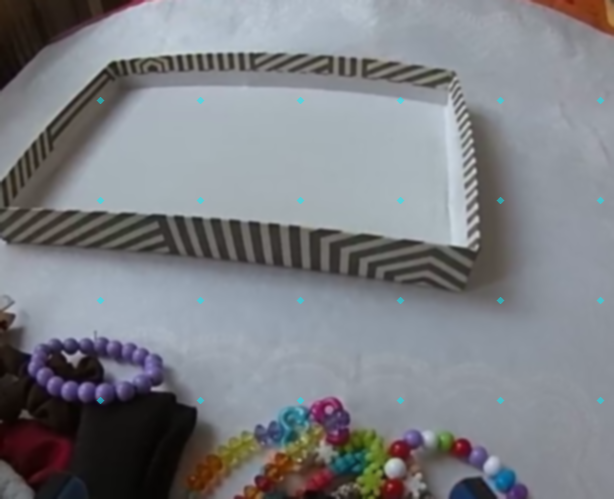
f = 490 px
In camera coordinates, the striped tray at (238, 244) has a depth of 282 millimeters.
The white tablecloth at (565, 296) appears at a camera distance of 279 millimeters.
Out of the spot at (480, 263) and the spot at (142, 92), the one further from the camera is the spot at (142, 92).
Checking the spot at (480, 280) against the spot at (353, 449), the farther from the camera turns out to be the spot at (480, 280).
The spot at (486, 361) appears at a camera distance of 247 millimeters.
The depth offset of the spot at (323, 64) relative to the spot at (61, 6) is -282 millimeters.
